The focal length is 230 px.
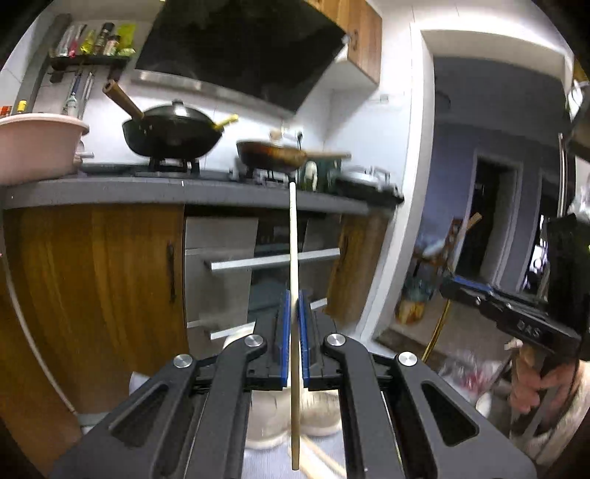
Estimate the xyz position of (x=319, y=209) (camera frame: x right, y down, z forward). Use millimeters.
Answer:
(87, -104, 713)

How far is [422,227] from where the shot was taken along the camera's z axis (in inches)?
125.41

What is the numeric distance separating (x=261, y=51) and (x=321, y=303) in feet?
3.725

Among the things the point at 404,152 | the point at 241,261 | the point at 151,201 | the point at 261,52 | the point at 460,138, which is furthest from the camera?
the point at 460,138

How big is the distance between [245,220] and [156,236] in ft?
0.757

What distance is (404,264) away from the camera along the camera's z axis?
123.0 centimetres

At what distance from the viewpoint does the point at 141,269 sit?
41.4cm

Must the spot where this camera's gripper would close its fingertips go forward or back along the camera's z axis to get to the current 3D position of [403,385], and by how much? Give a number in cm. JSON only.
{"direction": "back", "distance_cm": 7.8}

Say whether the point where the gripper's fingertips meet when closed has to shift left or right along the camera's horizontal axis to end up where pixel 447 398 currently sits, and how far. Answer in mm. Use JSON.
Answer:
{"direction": "right", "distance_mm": 47}

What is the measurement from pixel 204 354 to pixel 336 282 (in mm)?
611

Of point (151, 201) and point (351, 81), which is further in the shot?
point (351, 81)

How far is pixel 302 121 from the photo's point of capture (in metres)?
1.272

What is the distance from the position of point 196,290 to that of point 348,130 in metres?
1.279

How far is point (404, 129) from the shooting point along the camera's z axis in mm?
1015

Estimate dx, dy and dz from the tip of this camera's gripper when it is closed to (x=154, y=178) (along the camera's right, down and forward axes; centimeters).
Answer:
(-26.8, -15.7, 24.0)

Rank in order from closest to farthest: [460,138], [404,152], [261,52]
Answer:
[261,52]
[404,152]
[460,138]

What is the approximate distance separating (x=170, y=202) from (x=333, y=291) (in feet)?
2.506

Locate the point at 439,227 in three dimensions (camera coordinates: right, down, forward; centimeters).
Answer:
(226.4, -22.0, 297.9)

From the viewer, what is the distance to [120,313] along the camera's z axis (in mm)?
395

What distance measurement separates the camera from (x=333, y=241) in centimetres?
85.4

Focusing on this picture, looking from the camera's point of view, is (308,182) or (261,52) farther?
(308,182)

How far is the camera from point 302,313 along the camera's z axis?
0.323 ft

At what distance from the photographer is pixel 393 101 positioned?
1.029 meters

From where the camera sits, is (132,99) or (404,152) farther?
(404,152)

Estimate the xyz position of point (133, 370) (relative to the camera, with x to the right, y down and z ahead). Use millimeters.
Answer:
(-440, 355, 437)

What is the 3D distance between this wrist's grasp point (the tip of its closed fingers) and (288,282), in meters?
0.630

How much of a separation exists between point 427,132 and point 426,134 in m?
0.034
